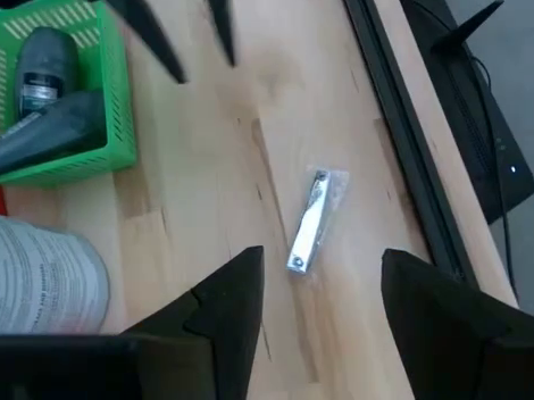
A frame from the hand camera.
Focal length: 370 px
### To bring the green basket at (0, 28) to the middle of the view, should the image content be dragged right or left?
right

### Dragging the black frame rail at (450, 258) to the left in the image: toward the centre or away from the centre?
toward the centre

